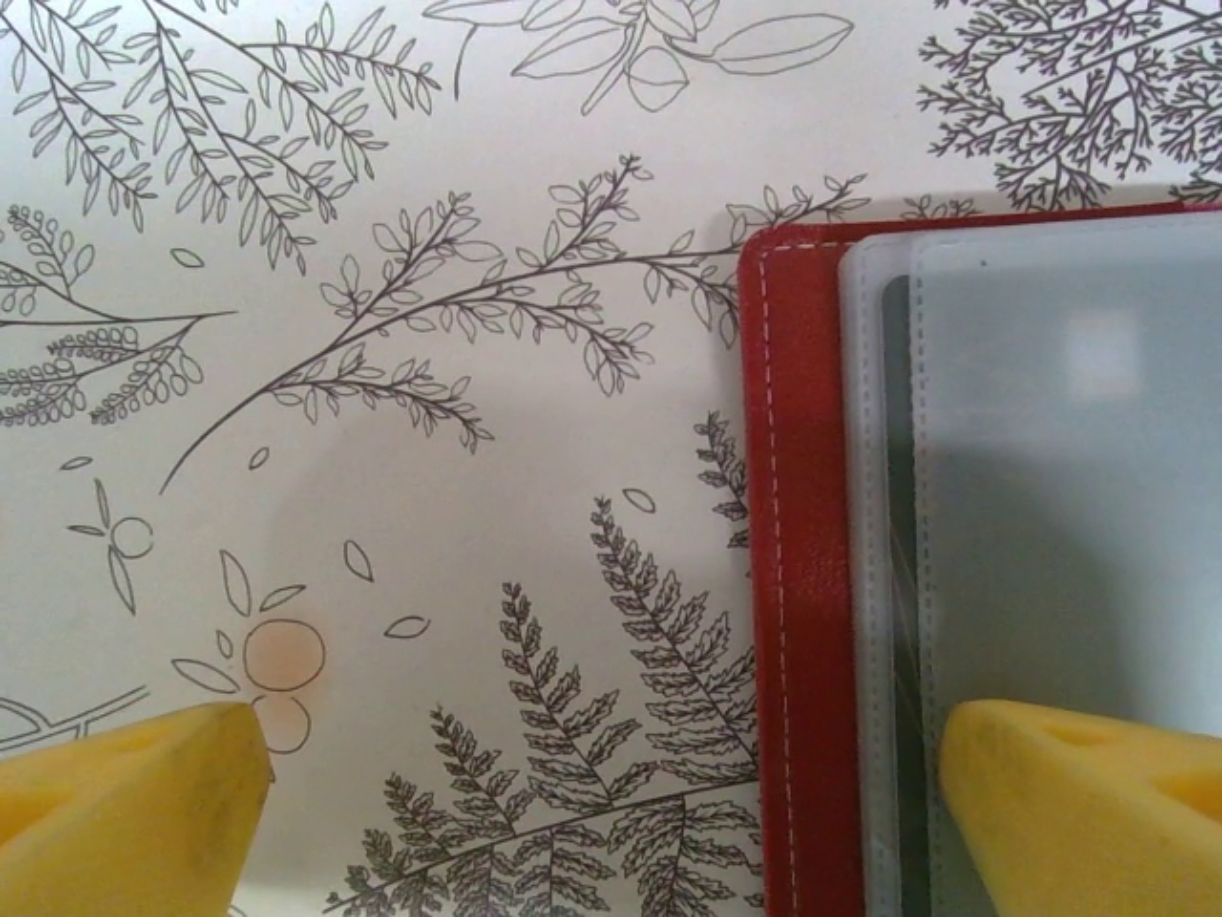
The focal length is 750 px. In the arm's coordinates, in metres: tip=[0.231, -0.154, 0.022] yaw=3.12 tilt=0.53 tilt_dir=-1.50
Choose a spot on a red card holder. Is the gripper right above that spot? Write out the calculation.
Red card holder: pixel (791, 262)
Spot straight below the gripper: (635, 707)
Offset right in the image ~ 0.022 m
Offset up in the image ~ 0.060 m
Image right, in the arm's axes = (cos(yaw), sin(yaw)) = (cos(3.12), sin(3.12)) = (-1.000, 0.022)
Image up, in the arm's axes = (-sin(yaw), cos(yaw)) = (-0.022, -1.000)
Move = offset right * image right + offset up * image up = 0.022 * (-1.000, 0.022) + 0.060 * (-0.022, -1.000) = (-0.023, -0.060) m
New position = tip + move = (0.231, -0.154) + (-0.023, -0.060) = (0.208, -0.214) m
Distance to move = sqrt((-0.023)**2 + (-0.060)**2) = 0.064 m
Lined up (within 0.02 m)? 0.064 >= 0.02, so no
